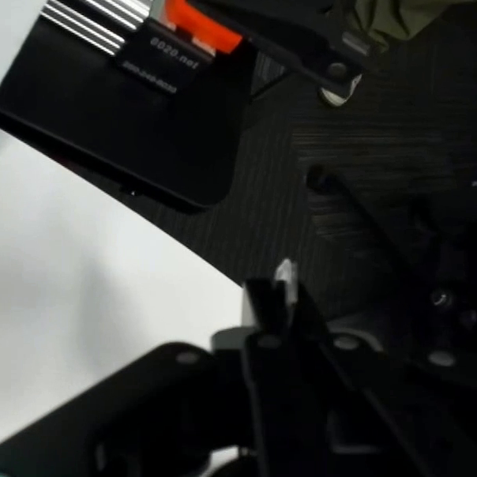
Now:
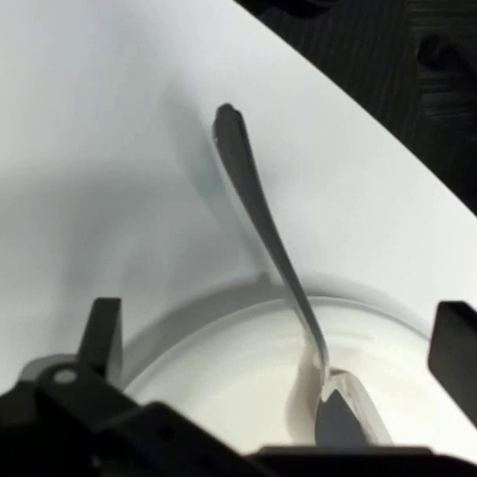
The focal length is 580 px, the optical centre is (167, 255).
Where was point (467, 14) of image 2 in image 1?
[344, 147]
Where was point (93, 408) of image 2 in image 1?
on the gripper
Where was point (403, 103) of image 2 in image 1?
[296, 224]
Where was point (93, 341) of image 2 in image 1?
on the gripper
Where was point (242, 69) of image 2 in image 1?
[138, 266]
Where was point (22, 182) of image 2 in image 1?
out of view
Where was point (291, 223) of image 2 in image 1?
hidden
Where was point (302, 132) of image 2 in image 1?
[193, 317]
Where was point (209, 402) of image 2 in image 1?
out of view
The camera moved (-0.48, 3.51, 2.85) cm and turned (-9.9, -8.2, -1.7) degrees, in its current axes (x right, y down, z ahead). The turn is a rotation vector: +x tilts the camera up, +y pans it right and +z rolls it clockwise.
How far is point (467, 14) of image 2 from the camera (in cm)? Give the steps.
Same point in image 1: (344, 147)
Lens distortion: small
Without the rotation = (344, 147) rotated by (9.9, 8.2, 1.7) degrees = (457, 36)
Shift in y = 36 - 14 = 22 px
Pixels from centre = 36 - 255 = -219 px
Depth = (focal length · move down - pixels from centre · move ahead) / shift = (580 · 3.51 - (-219) · 2.85) / 22 = (2035.8 - (-624.15)) / 22 = 2659.95 / 22 = 120.9 cm
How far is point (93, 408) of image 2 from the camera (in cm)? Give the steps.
Same point in image 1: it moves with the camera, so can't triangulate
Depth ≈ 10.4 cm
